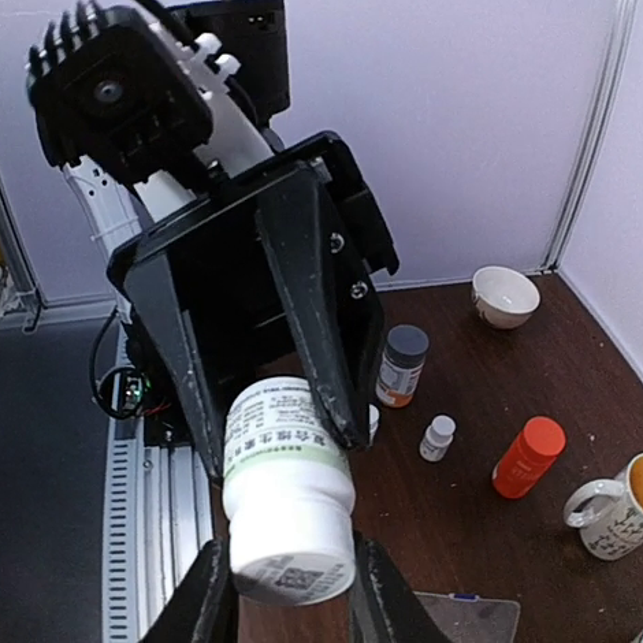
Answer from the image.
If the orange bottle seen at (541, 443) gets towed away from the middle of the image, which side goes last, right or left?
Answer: left
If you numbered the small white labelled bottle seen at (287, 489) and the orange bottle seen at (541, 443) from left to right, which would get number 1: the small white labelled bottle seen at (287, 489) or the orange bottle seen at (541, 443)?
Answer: the small white labelled bottle
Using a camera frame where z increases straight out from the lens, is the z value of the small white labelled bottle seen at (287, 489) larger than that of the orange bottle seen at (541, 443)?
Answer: no
